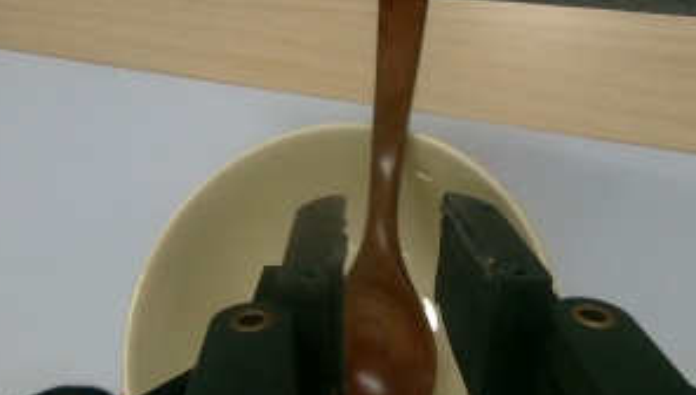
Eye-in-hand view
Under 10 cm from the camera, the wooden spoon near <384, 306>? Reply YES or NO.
NO
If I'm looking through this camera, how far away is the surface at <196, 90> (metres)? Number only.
0.274
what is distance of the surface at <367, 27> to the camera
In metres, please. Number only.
0.297
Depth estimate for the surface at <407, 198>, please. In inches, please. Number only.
6.6
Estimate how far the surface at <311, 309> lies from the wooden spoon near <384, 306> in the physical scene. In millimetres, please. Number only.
84
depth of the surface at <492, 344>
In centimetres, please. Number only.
7.5
